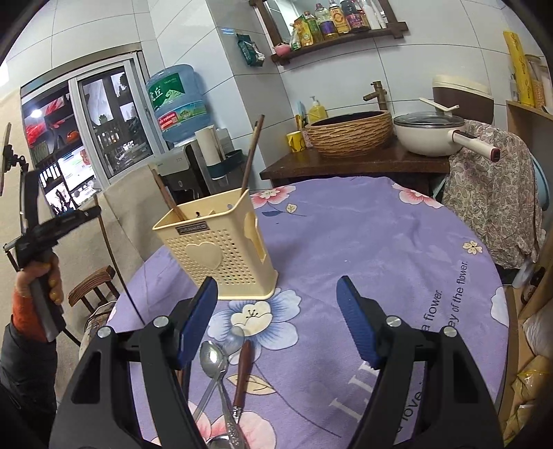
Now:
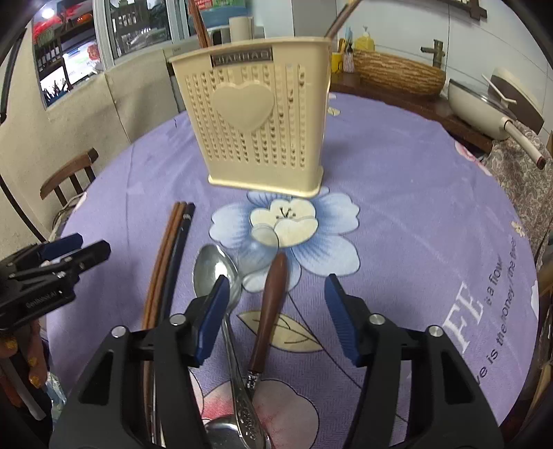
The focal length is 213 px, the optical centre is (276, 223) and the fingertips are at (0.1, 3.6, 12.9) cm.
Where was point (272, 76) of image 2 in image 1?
[213, 237]
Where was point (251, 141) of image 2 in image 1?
[218, 273]
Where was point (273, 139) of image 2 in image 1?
[230, 270]
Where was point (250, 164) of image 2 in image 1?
[223, 285]
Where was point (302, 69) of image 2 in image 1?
[227, 231]
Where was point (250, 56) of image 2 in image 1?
[196, 227]
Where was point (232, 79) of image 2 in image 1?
[192, 241]
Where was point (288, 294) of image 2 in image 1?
[254, 363]
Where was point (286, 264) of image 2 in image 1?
[251, 346]
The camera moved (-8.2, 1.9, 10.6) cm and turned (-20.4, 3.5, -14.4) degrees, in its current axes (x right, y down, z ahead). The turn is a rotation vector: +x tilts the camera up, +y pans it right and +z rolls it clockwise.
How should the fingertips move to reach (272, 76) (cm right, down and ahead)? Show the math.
In image 1: (213, 237)
Lens distortion: large, but it has little effect on this depth
With the camera's turn undone = (213, 237) rotated by (20.4, -3.5, 14.4) degrees = (203, 140)
Parallax in x = 203 − 272 = -69 px
Pixels from centre = 203 − 276 = -73 px
Depth = (focal length × move right − pixels from centre × move ahead) / parallax = (213 × (-8.2) − (-73) × 10.6) / (-69) = (-1746.6 − (-773.8)) / (-69) = -972.8 / (-69) = 14.1 cm
Right of the camera ≈ -0.3 cm
Down from the camera ≈ -11.8 cm
From the fingertips = (right, down, depth) − fingertips = (-0.3, -11.8, 14.1) − (0.1, 3.6, 12.9) = (-0.4, -15.4, 1.2) cm
Would the fingertips close on that exact spot? no
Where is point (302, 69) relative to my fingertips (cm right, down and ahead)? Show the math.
In image 1: (227, 231)
Lens distortion: too large to triangulate
Estimated depth ≈ 12.4 cm
Right of the camera ≈ 1.9 cm
Down from the camera ≈ -11.1 cm
From the fingertips = (right, down, depth) − fingertips = (1.9, -11.1, 12.4) − (0.1, 3.6, 12.9) = (1.8, -14.7, -0.5) cm
Would the fingertips close on that exact spot? no
